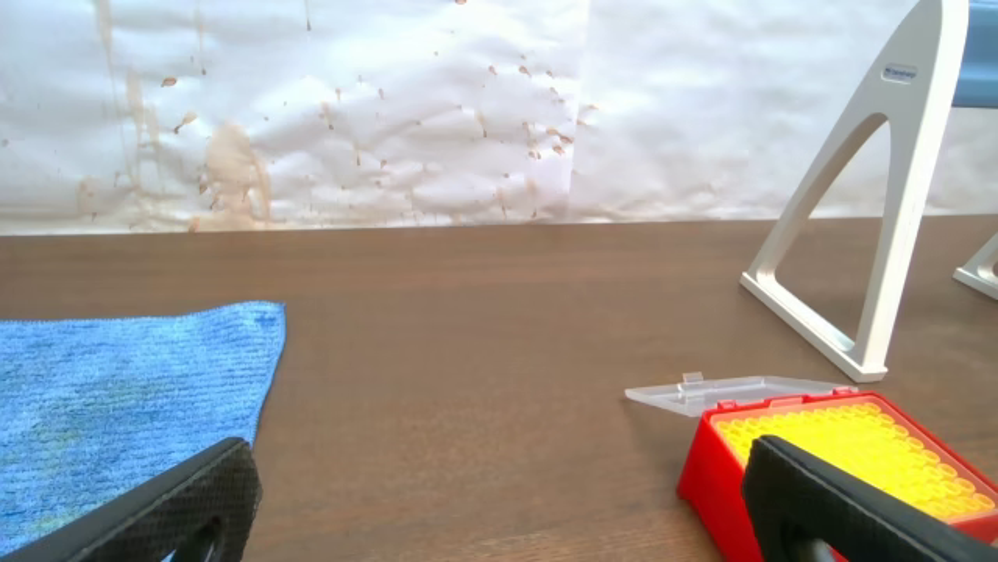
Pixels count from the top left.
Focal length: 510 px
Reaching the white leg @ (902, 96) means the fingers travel 28 cm right, 3 cm up and 33 cm forward.
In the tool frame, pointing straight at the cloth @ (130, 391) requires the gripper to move down.
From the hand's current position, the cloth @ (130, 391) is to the left.
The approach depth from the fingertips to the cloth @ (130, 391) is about 18 cm.
